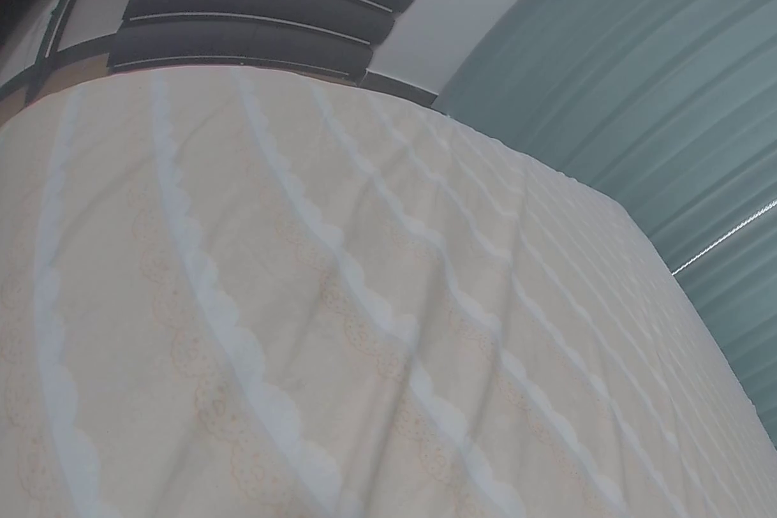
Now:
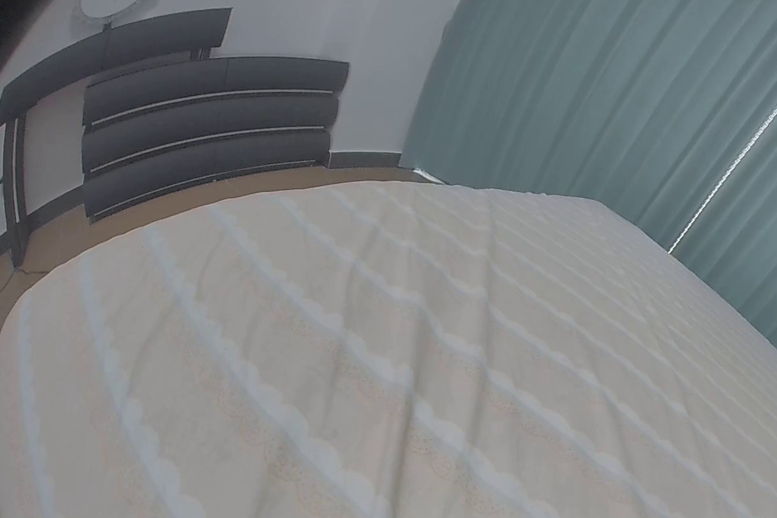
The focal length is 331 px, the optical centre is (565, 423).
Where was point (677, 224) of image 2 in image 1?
[687, 251]
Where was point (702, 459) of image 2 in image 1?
[685, 498]
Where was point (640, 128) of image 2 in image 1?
[682, 148]
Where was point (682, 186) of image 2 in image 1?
[704, 216]
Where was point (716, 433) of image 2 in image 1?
[698, 473]
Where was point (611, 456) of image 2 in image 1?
[610, 480]
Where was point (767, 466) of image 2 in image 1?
[734, 514]
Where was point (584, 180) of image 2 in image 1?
[610, 179]
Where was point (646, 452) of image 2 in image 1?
[641, 482]
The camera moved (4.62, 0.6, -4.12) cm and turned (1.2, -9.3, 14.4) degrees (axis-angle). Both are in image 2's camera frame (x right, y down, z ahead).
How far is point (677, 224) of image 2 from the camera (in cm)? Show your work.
In image 1: (687, 251)
Lens distortion: too large to triangulate
Depth ≈ 129.3 cm
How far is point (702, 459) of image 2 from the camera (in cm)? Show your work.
In image 1: (685, 498)
Lens distortion: small
Without the rotation = (685, 498) rotated by (-1.2, 9.3, -14.4) degrees = (768, 470)
Disparity in x = 768 − 702 = 66 px
Pixels from centre = 768 − 565 = 203 px
Depth = (focal length × move right − pixels from centre × move ahead) / disparity = (331 × 4.62 − 203 × (-4.12)) / 66 = (1529.22 − (-836.36)) / 66 = 2365.58 / 66 = 35.8 cm
